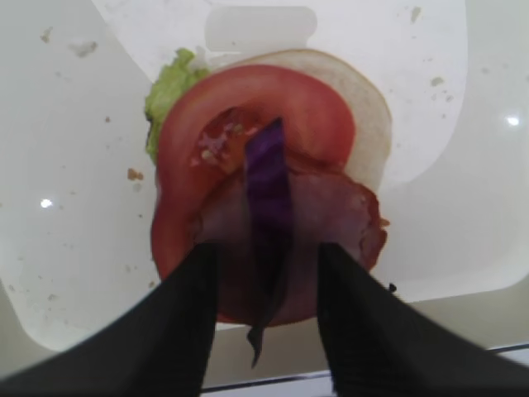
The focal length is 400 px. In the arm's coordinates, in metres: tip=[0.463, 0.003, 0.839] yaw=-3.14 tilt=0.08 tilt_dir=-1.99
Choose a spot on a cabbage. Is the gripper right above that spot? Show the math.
Cabbage: at (266, 208)
Going straight down, the gripper lands at: (267, 263)
Offset right in the image ≈ 0.000 m
Offset up in the image ≈ 0.019 m
Image right, in the arm's axes = (cos(yaw), sin(yaw)) = (cos(-3.14), sin(-3.14)) = (-1.000, -0.002)
Image up, in the arm's axes = (-sin(yaw), cos(yaw)) = (0.002, -1.000)
Move = offset right × image right + offset up × image up = 0.000 × (-1.000, -0.002) + 0.019 × (0.002, -1.000) = (0.000, -0.019) m
New position = tip + move = (0.463, 0.003) + (0.000, -0.019) = (0.463, -0.016) m
Length of the move = √(0.000² + (-0.019)²) = 0.019 m
Lined up (within 0.02 m)? 0.019 < 0.02, so yes
